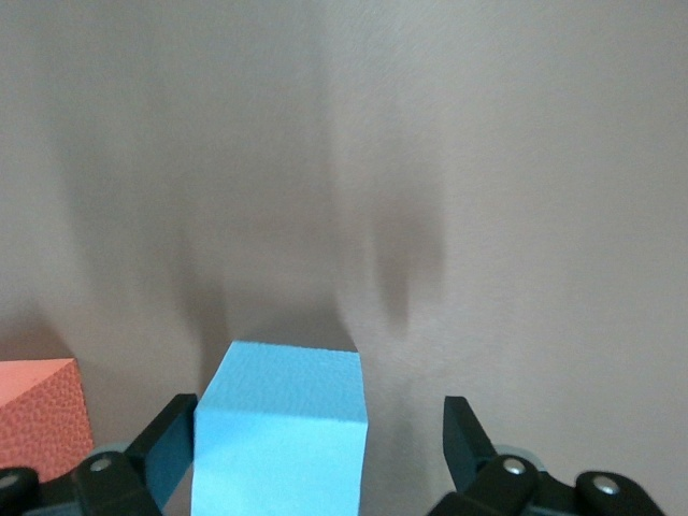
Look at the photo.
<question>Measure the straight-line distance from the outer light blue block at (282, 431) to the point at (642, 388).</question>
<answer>about 0.181 metres</answer>
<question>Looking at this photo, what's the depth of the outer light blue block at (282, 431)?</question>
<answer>about 0.140 metres</answer>
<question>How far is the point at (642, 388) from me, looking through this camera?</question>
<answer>about 0.205 metres</answer>
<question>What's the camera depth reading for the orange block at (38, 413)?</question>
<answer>about 0.168 metres</answer>
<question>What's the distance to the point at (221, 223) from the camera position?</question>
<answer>about 0.184 metres</answer>
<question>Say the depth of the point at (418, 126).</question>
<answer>about 0.179 metres</answer>
